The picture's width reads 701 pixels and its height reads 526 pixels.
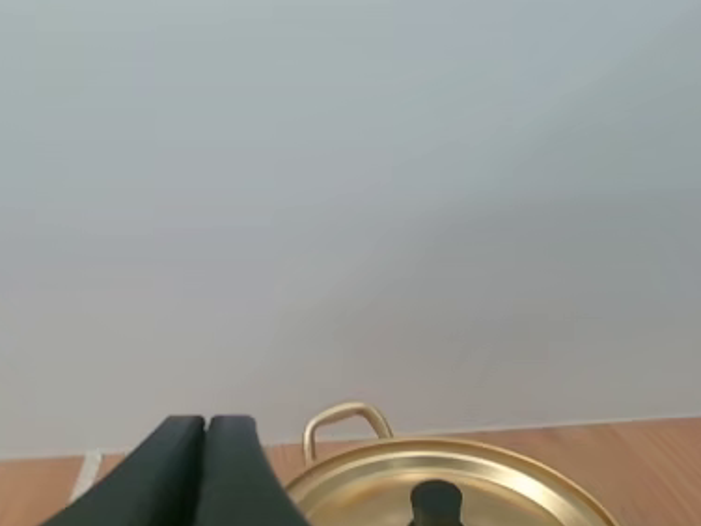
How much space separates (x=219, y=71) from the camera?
0.440m

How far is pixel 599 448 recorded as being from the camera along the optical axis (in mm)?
529

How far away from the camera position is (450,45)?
1.472ft

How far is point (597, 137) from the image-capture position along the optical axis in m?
0.480

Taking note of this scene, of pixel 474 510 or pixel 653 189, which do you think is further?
pixel 653 189

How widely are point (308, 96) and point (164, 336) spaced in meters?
0.194

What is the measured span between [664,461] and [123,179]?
0.411 m

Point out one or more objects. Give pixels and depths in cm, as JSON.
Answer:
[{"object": "knob", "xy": [433, 513], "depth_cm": 31.6}]

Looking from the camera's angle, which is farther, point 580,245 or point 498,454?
point 580,245

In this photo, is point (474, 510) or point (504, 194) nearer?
point (474, 510)

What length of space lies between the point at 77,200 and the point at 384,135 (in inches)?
8.03

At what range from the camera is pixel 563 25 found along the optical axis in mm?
451

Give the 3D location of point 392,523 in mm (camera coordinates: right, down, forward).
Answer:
(20, 124, 348)

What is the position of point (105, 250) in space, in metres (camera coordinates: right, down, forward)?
(-0.165, -0.008, 0.476)

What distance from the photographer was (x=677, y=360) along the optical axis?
1.797ft

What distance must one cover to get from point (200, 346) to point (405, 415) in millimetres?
160

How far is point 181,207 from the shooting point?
471 mm

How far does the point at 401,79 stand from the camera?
45.3 cm
